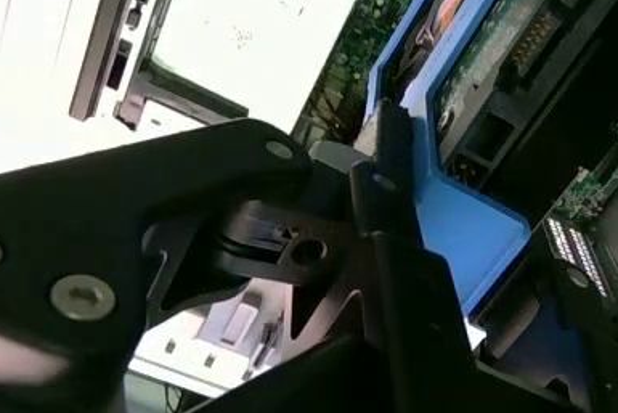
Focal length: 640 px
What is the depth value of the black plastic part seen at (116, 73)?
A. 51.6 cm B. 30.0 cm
B
